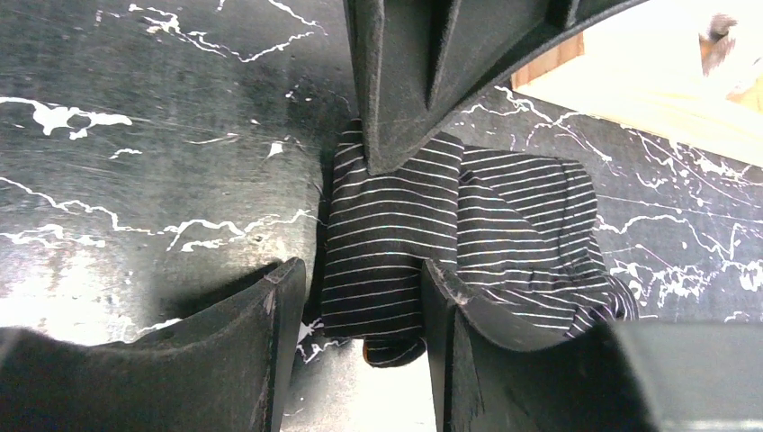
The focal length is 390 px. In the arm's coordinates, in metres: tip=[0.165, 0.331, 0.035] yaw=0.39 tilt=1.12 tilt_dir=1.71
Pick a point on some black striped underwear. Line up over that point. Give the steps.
Black striped underwear: pixel (486, 211)
Going straight down, the gripper lands at: (361, 266)
Error right in the picture: about 0.079 m
Error up in the picture: about 0.032 m
Picture right, in the arm's axes = (cos(yaw), sin(yaw)) = (cos(0.39), sin(0.39)) = (0.925, 0.380)
Picture up, in the arm's axes = (-sin(yaw), cos(yaw)) = (-0.380, 0.925)
Move = error right * picture right + error up * picture up = 0.079 * (0.925, 0.380) + 0.032 * (-0.380, 0.925) = (0.061, 0.060) m
Goal = tip + move = (0.165, 0.331) + (0.061, 0.060) = (0.226, 0.391) m
Length of the move = sqrt(0.061^2 + 0.060^2) = 0.086 m
Lined up already (within 0.02 m)? 0.086 >= 0.02, so no
